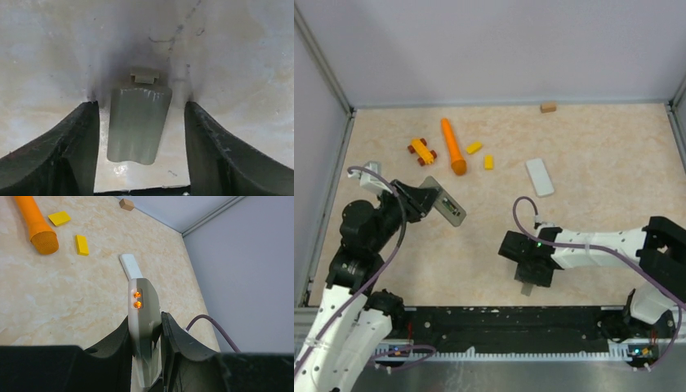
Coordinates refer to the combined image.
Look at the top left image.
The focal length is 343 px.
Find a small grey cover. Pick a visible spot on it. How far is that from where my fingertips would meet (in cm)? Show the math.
Where the fingertips would meet: at (139, 108), depth ≈ 14.9 cm
Small grey cover: at (136, 130), depth ≈ 14.9 cm
Forward = object depth − fingertip depth = 14.9 − 14.9 = 0.0 cm
Right of the fingertips ≈ -0.1 cm
Down from the fingertips ≈ 1.0 cm
Distance = √(forward² + right² + down²) = √(0.0² + (-0.1)² + 1.0²) = 1.0 cm
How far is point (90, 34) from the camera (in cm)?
13.1
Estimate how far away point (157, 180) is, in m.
0.183
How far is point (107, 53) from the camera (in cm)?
13.6
